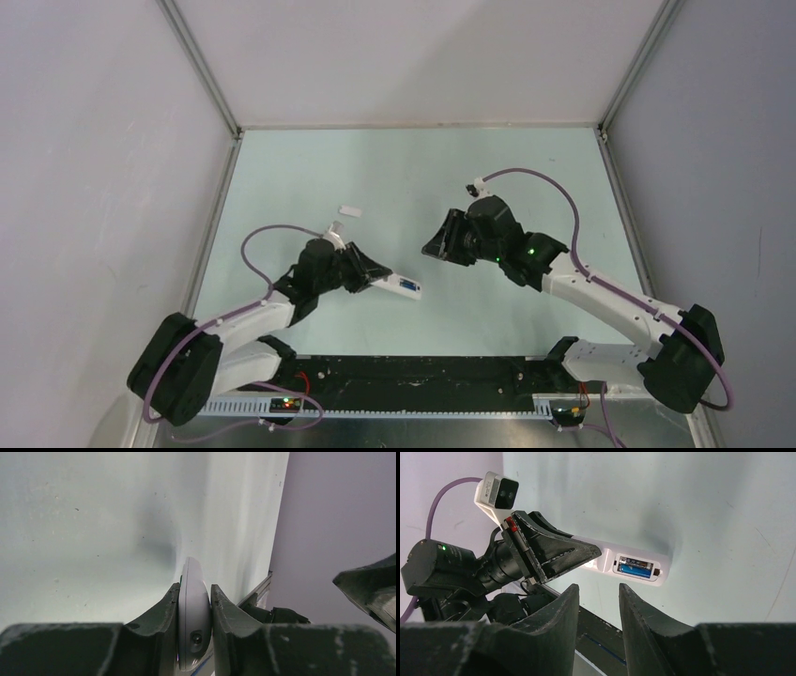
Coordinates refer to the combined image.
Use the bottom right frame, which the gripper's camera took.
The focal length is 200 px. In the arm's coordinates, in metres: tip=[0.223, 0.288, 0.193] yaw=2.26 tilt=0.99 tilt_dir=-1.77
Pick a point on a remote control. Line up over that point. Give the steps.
Remote control: at (603, 560)
Where the gripper would land: (690, 560)
Gap right in the picture ≈ -0.082 m
Gap up in the picture ≈ 0.001 m
Picture right, in the arm's axes = (cos(yaw), sin(yaw)) = (cos(2.26), sin(2.26)) = (-0.636, 0.772)
Picture up, in the arm's axes = (-sin(yaw), cos(yaw)) = (-0.772, -0.636)
Move = gap right × picture right + gap up × picture up = -0.082 × (-0.636, 0.772) + 0.001 × (-0.772, -0.636) = (0.051, -0.064) m
Target = tip + move = (0.223, 0.288) + (0.051, -0.064) = (0.274, 0.224) m
Length of the move = √(0.051² + (-0.064)²) = 0.082 m
Lined up to begin with (within 0.02 m)? 0.082 ≥ 0.02, so no
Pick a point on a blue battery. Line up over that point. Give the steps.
Blue battery: at (635, 571)
Where the gripper would land: (690, 560)
Gap right in the picture ≈ -0.045 m
Gap up in the picture ≈ -0.012 m
Picture right, in the arm's axes = (cos(yaw), sin(yaw)) = (cos(2.26), sin(2.26)) = (-0.636, 0.772)
Picture up, in the arm's axes = (-sin(yaw), cos(yaw)) = (-0.772, -0.636)
Move = gap right × picture right + gap up × picture up = -0.045 × (-0.636, 0.772) + (-0.012) × (-0.772, -0.636) = (0.038, -0.027) m
Target = tip + move = (0.223, 0.288) + (0.038, -0.027) = (0.261, 0.261) m
Length of the move = √(0.038² + (-0.027)²) = 0.047 m
Lined up to begin with (within 0.02 m)? 0.047 ≥ 0.02, so no
